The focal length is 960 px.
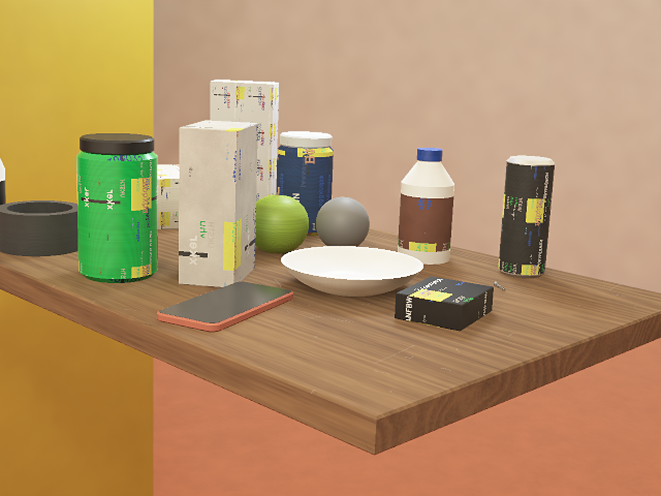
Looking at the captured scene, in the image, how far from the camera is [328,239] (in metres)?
1.170

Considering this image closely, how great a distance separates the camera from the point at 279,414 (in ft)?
7.706

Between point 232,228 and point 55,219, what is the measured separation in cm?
24.6

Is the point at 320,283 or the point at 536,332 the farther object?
the point at 320,283

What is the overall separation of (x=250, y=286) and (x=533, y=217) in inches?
13.01

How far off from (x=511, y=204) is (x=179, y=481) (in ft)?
3.827

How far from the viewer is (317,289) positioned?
3.264 ft

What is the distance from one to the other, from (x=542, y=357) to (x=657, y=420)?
1.745 meters

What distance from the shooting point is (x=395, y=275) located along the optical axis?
1044mm

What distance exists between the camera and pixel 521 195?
42.23 inches

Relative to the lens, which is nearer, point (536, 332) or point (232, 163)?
point (536, 332)

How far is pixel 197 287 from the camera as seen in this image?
99.8cm

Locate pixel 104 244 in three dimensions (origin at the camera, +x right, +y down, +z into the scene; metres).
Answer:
(-0.232, -0.004, 0.988)

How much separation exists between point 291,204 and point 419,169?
0.157 m

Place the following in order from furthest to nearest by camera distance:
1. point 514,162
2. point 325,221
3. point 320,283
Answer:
point 325,221 > point 514,162 > point 320,283

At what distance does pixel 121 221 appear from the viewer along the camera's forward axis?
984 mm

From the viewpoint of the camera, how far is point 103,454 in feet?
5.750

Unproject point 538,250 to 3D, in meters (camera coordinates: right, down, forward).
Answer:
(0.234, 0.003, 1.086)

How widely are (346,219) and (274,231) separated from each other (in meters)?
0.091

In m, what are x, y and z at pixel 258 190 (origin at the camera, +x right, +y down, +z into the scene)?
(-0.106, -0.084, 1.413)

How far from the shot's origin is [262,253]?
1.163 meters

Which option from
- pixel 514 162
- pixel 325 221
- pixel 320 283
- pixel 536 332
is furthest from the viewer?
pixel 325 221
